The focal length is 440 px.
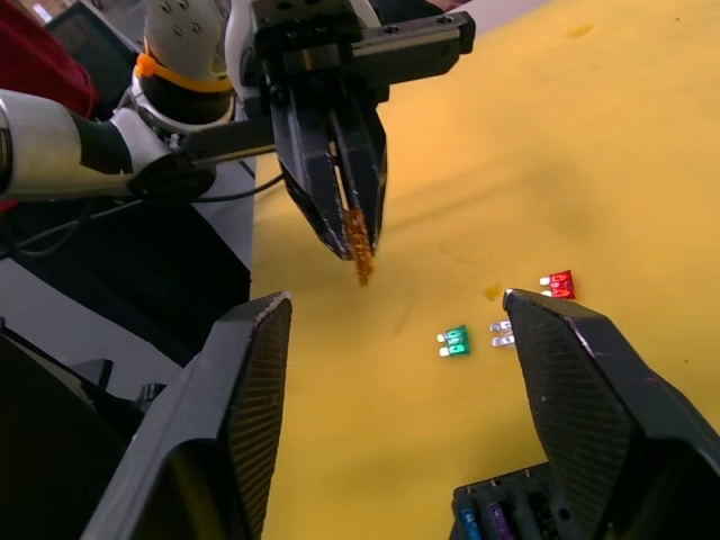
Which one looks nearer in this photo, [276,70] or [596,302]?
[276,70]

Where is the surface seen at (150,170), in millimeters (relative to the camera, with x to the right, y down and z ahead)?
(-150, -69, 308)

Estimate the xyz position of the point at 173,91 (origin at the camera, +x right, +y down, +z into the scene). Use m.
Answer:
(-0.117, -0.110, 0.269)

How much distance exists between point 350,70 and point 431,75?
33 mm

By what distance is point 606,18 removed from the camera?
399mm

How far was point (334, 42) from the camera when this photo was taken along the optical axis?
14.7 cm

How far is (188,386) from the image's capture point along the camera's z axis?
0.06 metres

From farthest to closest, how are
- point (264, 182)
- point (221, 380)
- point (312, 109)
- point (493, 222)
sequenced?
point (264, 182) > point (493, 222) > point (312, 109) > point (221, 380)

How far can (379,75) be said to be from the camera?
0.523ft

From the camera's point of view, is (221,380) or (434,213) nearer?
(221,380)

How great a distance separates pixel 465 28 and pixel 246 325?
13.7 cm

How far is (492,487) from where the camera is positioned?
195 millimetres

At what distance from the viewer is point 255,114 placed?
0.548ft

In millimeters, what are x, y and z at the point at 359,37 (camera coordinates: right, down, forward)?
(-1, -79, 149)

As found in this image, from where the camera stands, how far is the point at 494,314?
0.27m

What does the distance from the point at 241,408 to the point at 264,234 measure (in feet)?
1.16

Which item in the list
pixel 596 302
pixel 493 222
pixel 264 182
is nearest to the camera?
pixel 596 302

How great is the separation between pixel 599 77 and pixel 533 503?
0.33m

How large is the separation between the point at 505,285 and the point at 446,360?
2.44 inches

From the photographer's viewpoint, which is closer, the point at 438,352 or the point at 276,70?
the point at 276,70

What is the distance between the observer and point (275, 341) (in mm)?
88

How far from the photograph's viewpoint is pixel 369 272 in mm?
117

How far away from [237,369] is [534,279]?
9.50 inches
